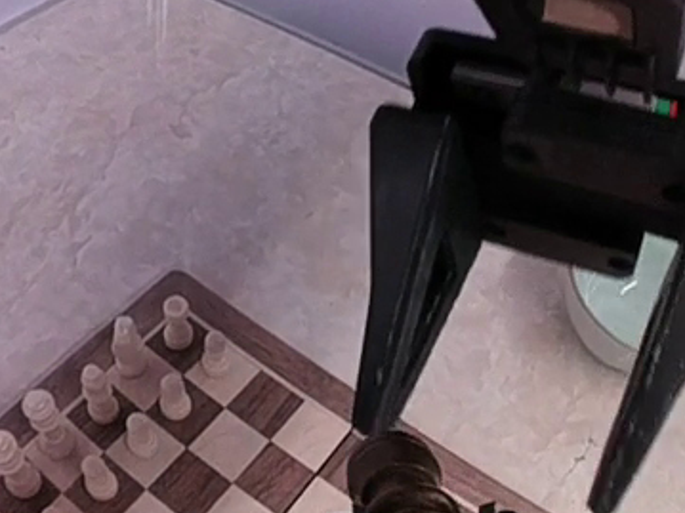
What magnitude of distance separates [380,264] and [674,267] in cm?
6.4

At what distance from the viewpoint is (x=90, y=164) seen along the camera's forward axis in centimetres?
47.8

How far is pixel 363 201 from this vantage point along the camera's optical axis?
19.58 inches

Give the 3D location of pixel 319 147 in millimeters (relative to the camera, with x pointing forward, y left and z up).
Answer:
(528, 18, 85)

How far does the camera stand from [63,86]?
532mm

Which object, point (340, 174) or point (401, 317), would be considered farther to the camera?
point (340, 174)

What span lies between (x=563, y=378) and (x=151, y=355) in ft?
0.836

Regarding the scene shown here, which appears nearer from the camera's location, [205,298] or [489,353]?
[205,298]

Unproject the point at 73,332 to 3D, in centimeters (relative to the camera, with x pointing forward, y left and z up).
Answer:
(38.7, 16.3, -4.8)

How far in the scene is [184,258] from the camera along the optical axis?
1.437 feet

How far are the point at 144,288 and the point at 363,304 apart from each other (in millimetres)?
140

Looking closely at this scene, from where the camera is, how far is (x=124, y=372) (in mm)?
344

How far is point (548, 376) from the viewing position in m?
0.417

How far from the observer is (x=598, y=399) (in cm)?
41.0

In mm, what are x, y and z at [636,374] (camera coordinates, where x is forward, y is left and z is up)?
(130, -61, -26)

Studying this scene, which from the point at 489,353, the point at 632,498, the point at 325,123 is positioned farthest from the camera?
the point at 325,123

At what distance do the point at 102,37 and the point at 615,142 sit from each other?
0.563 meters

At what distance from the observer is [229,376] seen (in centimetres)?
35.9

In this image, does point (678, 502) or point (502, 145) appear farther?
point (678, 502)

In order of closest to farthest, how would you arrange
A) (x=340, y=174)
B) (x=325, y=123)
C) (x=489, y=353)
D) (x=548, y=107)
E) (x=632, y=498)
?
1. (x=548, y=107)
2. (x=632, y=498)
3. (x=489, y=353)
4. (x=340, y=174)
5. (x=325, y=123)

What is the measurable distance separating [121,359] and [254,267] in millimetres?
128

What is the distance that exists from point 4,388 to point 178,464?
12.1 cm

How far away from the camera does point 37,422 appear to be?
283 mm
